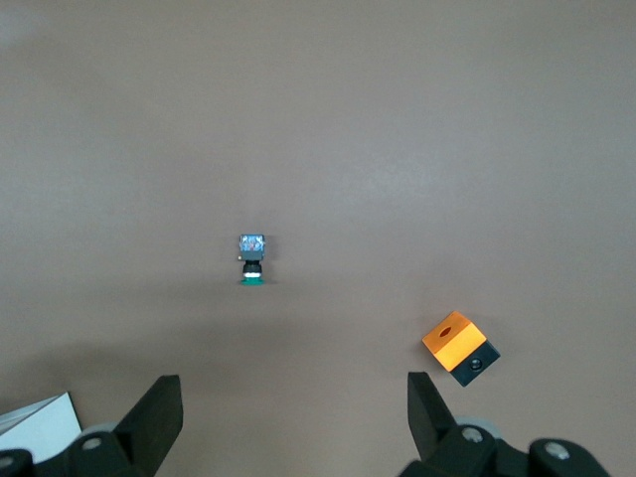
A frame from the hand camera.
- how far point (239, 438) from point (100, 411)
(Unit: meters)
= 0.237
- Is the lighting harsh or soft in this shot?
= The lighting is soft, with faint shadows and a mild sheen on the surface.
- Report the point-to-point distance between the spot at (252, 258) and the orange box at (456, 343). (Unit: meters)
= 0.323
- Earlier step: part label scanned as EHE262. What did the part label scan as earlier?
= The part label scanned as EHE262.
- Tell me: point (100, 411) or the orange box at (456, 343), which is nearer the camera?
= orange box at (456, 343)
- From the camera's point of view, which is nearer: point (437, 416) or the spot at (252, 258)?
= point (437, 416)
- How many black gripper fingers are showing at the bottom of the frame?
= Two black gripper fingers are showing.
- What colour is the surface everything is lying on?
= Greyish beige
